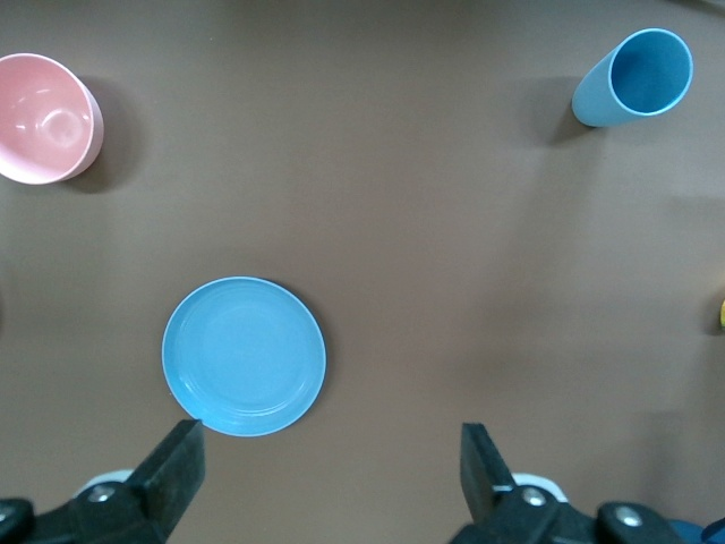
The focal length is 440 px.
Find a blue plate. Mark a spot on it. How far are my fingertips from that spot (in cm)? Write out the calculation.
Where the fingertips would meet: pixel (336, 433), depth ~ 16.4 cm
Blue plate: pixel (242, 351), depth ~ 54.7 cm
Ahead = object depth - fingertip depth = 54.7 - 16.4 = 38.3 cm
Right of the fingertips ~ -14.2 cm
Down from the fingertips ~ 3.8 cm
Distance = sqrt(ahead**2 + right**2 + down**2) = sqrt(38.3**2 + (-14.2)**2 + 3.8**2) = 41.0 cm
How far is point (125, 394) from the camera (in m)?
0.559
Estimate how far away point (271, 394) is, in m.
0.551
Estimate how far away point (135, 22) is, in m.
0.507
